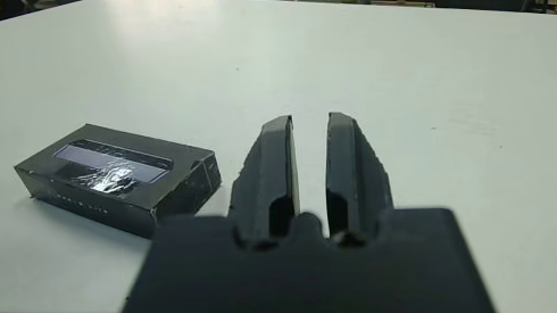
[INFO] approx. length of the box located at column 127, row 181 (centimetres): 12.2
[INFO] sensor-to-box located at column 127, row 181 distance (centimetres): 19.5
